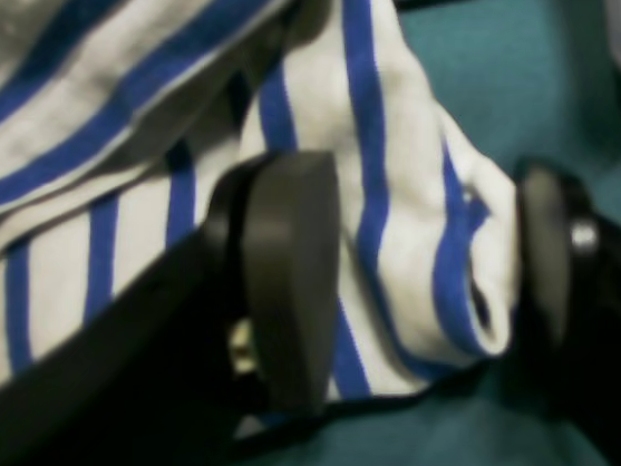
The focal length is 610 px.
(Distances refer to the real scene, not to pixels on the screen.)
* **the point at (x=572, y=97) distance from the point at (x=387, y=245):** 4.3 cm.
* **the point at (x=387, y=245) depth value:** 10.5 cm.
* **Euclidean the point at (x=493, y=302)–the point at (x=0, y=168):** 10.6 cm.
